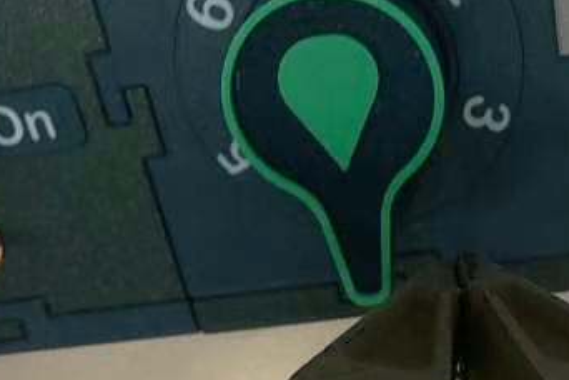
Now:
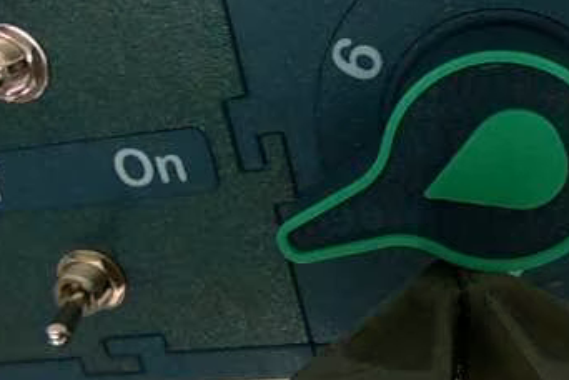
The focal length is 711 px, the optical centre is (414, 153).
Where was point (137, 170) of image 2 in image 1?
[7, 129]
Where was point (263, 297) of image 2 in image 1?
[138, 252]
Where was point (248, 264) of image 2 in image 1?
[121, 219]
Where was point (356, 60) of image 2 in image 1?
[209, 11]
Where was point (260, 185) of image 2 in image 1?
[127, 139]
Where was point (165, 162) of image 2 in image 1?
[34, 119]
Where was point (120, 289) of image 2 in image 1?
out of view
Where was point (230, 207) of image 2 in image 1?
[99, 162]
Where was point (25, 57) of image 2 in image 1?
out of view
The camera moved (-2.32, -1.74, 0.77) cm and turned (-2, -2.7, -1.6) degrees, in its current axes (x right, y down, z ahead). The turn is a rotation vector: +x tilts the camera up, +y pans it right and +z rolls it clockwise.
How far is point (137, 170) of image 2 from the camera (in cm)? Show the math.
Match in image 1: (7, 129)
Lens distortion: small
Corrected for the turn = (7, 129) rotated by (2, 2.7, 1.6) degrees = (51, 94)
Disparity in x = 51 - 137 = -86 px
Pixels from centre = 51 - 414 = -363 px
Depth = (focal length * move right - pixels from centre * move ahead) / disparity = (711 * (-2.32) - (-363) * 0.77) / (-86) = (-1649.52 - (-279.51)) / (-86) = -1370.01 / (-86) = 15.9 cm
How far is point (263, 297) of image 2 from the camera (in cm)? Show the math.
Match in image 1: (138, 252)
Lens distortion: small
Corrected for the turn = (138, 252) rotated by (2, 2.7, 1.6) degrees = (175, 218)
Disparity in x = 175 - 263 = -88 px
Pixels from centre = 175 - 414 = -239 px
Depth = (focal length * move right - pixels from centre * move ahead) / disparity = (711 * (-2.32) - (-239) * 0.77) / (-88) = (-1649.52 - (-184.03)) / (-88) = -1465.49 / (-88) = 16.7 cm
